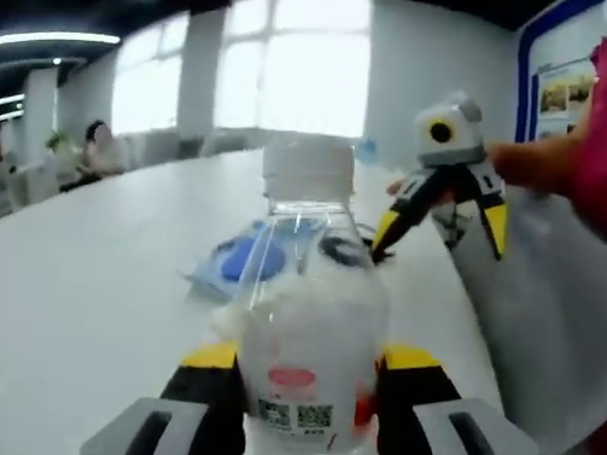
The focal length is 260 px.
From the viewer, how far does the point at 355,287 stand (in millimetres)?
77

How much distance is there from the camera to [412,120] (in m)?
2.146

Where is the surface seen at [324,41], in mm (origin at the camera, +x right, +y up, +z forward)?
(203, 1931, 2147)

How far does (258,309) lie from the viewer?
0.073 meters

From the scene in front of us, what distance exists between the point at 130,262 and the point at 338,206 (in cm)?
35.5

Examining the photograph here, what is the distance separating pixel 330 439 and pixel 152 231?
18.22 inches

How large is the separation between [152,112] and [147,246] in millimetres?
3633

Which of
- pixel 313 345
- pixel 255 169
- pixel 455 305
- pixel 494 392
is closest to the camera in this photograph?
pixel 313 345

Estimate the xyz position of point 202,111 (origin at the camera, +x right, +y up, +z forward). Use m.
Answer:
(-1.249, 1.434, 2.760)

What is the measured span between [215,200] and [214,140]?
101.1cm

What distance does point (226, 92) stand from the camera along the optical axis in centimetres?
262.0

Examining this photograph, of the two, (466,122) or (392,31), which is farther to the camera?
(392,31)

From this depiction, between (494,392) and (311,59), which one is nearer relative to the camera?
(494,392)

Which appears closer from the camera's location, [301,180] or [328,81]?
[301,180]

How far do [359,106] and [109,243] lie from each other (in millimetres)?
2463

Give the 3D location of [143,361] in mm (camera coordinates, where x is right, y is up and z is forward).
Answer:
(-142, -116, 170)

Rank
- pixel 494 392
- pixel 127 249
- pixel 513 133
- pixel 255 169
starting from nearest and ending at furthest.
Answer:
pixel 494 392 < pixel 127 249 < pixel 255 169 < pixel 513 133

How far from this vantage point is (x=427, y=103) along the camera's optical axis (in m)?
2.034

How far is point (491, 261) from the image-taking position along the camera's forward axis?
31.9 cm

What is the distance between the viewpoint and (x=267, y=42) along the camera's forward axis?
2.296 metres

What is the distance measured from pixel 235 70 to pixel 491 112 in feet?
9.110

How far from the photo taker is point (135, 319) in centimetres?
21.6

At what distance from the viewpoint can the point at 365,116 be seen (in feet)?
7.546
